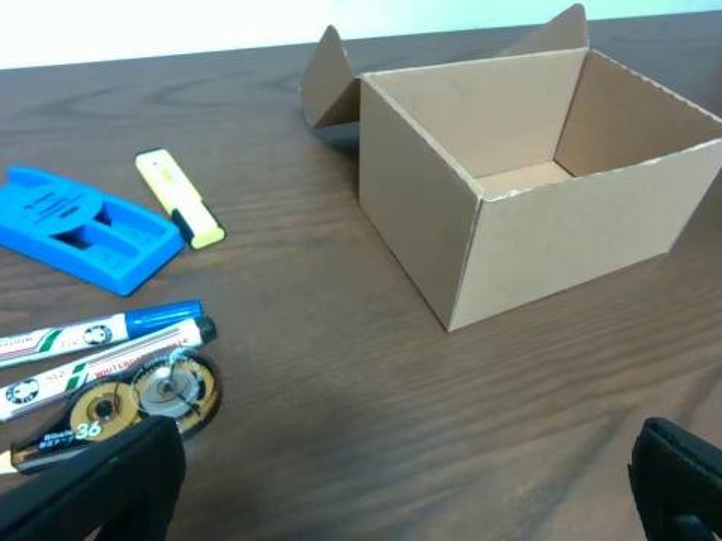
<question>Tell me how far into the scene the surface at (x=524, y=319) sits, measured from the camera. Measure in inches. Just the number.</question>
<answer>11.6</answer>
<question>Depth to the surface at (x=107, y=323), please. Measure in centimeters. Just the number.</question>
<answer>26.9</answer>
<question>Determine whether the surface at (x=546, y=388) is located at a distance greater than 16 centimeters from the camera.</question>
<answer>yes</answer>
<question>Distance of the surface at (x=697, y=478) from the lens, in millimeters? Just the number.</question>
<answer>70</answer>
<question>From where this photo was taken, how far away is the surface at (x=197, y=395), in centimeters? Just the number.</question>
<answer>24.4</answer>
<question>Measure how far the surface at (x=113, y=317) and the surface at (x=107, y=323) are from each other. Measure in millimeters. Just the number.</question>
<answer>4</answer>
